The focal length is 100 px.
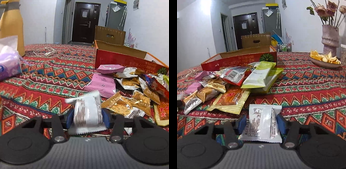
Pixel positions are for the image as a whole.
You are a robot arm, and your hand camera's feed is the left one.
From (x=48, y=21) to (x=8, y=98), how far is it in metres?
2.761

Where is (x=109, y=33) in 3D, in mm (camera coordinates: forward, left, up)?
(1070, -306, 650)

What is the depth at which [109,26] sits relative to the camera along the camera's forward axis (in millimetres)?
2497

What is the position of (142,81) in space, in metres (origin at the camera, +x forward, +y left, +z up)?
(0.234, -0.159, 0.009)

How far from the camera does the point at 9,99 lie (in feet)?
0.549

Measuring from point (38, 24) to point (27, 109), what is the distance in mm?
2929

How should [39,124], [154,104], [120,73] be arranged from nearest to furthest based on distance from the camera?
[39,124] < [154,104] < [120,73]

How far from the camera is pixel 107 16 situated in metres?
2.341

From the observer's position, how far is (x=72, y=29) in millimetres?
4119

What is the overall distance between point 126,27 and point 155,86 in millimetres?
2740

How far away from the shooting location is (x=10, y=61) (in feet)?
0.719

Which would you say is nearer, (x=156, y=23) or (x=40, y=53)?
(x=40, y=53)

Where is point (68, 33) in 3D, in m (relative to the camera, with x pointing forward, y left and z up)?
(3.802, 0.708, 2.259)

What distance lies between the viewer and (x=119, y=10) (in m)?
2.150

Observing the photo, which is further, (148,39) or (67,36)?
(67,36)

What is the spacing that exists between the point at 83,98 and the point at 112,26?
3.068 meters

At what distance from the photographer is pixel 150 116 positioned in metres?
0.169

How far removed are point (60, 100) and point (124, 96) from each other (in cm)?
15.2

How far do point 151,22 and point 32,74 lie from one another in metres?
1.735

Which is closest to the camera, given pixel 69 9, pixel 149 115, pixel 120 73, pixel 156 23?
pixel 149 115

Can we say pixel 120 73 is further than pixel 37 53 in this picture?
No

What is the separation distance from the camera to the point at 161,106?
0.179 metres

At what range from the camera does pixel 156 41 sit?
988 mm
